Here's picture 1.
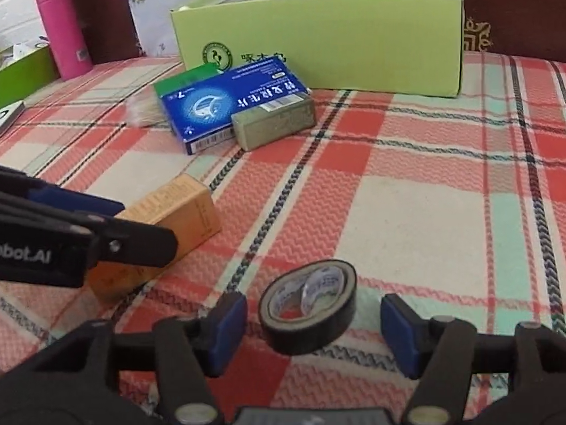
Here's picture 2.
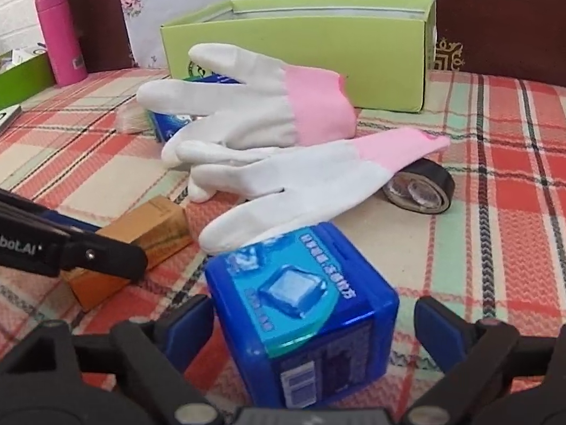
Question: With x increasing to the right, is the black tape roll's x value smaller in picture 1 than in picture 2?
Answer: yes

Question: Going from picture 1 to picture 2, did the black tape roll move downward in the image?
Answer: no

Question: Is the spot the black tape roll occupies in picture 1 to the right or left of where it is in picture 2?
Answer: left

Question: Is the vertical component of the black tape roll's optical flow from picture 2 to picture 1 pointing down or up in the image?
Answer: down

